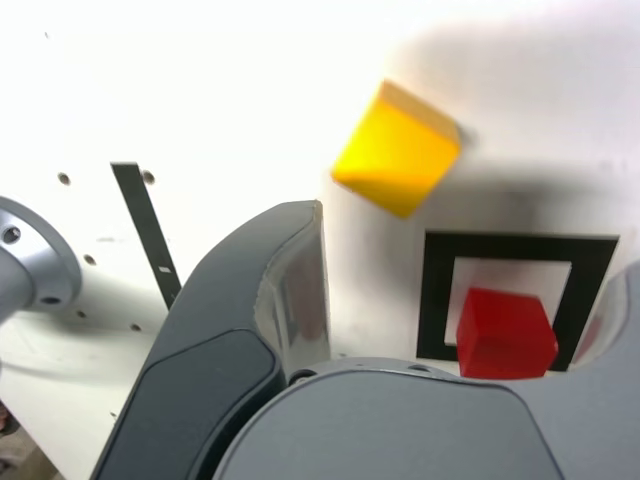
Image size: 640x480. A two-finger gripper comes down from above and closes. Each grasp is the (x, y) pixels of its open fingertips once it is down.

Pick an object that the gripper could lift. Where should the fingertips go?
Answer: [[337, 106], [450, 172]]

